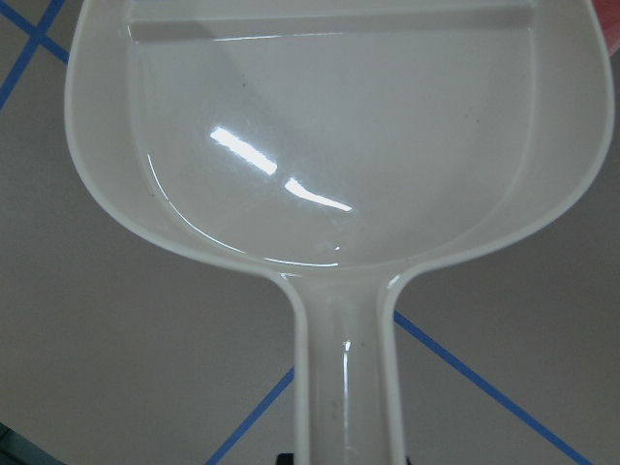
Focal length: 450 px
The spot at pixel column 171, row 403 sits 50.9 cm from the camera.
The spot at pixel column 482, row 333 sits 46.9 cm from the camera.
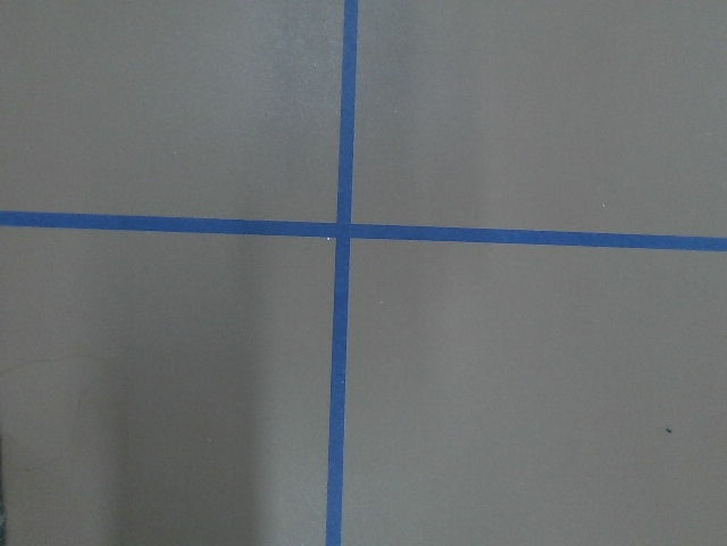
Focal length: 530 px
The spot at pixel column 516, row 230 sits 36.6 cm from the camera.
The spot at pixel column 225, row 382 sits 34.5 cm from the camera.
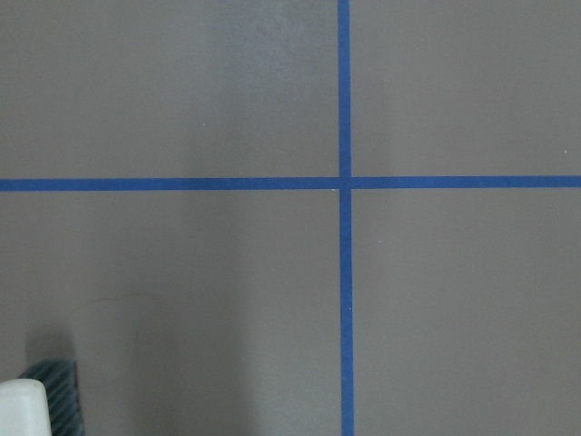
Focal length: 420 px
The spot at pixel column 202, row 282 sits 33.5 cm from the camera.
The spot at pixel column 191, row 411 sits 33.0 cm from the camera.
